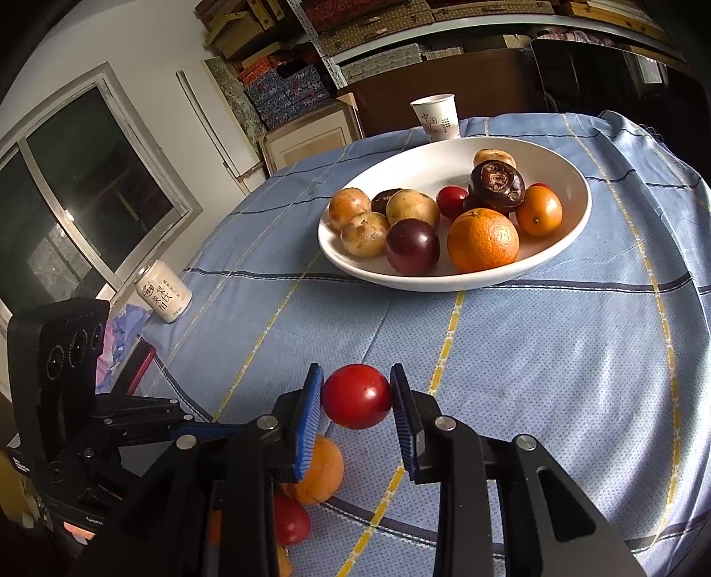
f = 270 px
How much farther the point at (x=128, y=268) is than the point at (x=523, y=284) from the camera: 819 millimeters.
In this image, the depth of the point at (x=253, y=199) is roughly 574 millimeters.
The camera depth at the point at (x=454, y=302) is 180 millimeters.
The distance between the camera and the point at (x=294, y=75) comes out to 1087 millimeters.
